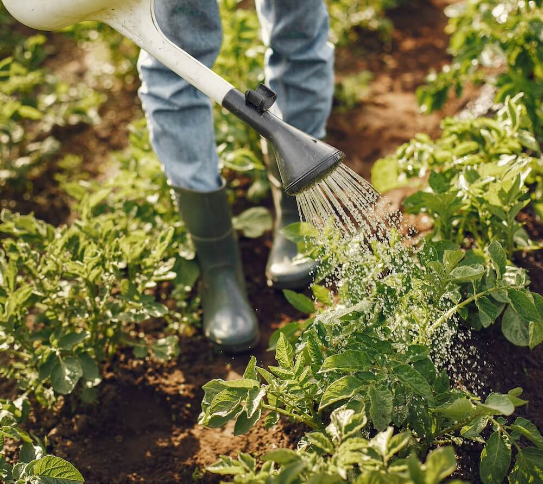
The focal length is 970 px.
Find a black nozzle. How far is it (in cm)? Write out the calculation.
Position in the image: (284, 140)
Edges: (232, 89), (321, 177)
Size in pixels = sqrt((321 - 232)**2 + (177 - 89)**2) = 125 px
Actual size ~ 19.6 cm
Depth = focal length * actual size / size in pixels = 970 * 19.6 / 125 = 152.1 cm
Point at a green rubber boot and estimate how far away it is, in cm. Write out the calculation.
Position in the image: (219, 270)
Edges: (200, 192), (239, 352)
Size in pixels = sqrt((239 - 200)**2 + (352 - 192)**2) = 165 px
Actual size ~ 32.9 cm
Depth = focal length * actual size / size in pixels = 970 * 32.9 / 165 = 193.4 cm
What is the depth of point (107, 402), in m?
1.851
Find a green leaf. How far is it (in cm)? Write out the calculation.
Position in the image: (346, 362)
Edges: (320, 367), (369, 358)
Size in pixels = sqrt((369 - 320)**2 + (367 - 358)**2) = 50 px
Actual size ~ 7.5 cm
Depth = focal length * actual size / size in pixels = 970 * 7.5 / 50 = 145.5 cm
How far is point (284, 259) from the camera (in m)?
2.054
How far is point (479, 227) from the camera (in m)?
1.864
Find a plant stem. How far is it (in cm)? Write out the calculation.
Position in the image: (459, 307)
Edges: (429, 332), (497, 286)
Size in pixels = sqrt((497 - 429)**2 + (332 - 286)**2) = 82 px
Actual size ~ 13.3 cm
Depth = focal length * actual size / size in pixels = 970 * 13.3 / 82 = 157.3 cm
